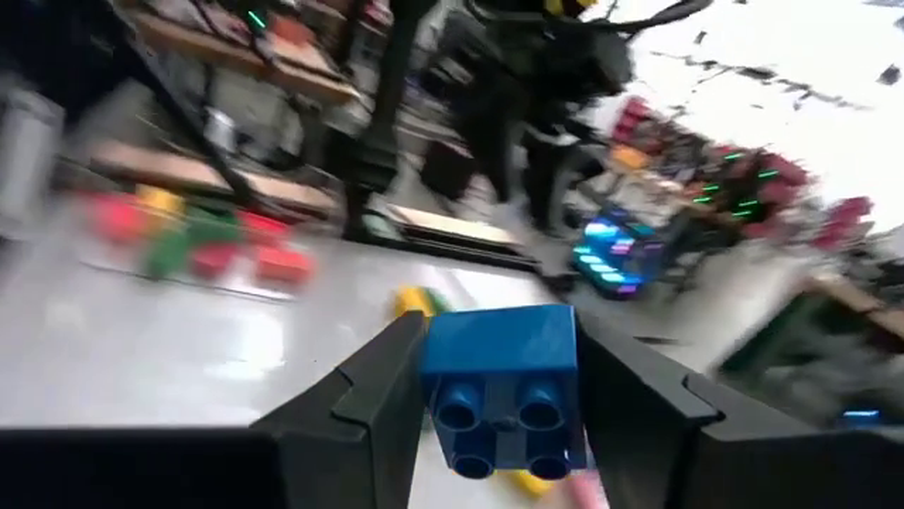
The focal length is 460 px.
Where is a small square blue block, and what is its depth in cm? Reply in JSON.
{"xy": [500, 352], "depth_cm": 9.0}
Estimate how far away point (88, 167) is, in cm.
53.9
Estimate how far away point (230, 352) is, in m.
0.414
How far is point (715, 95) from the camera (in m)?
3.367
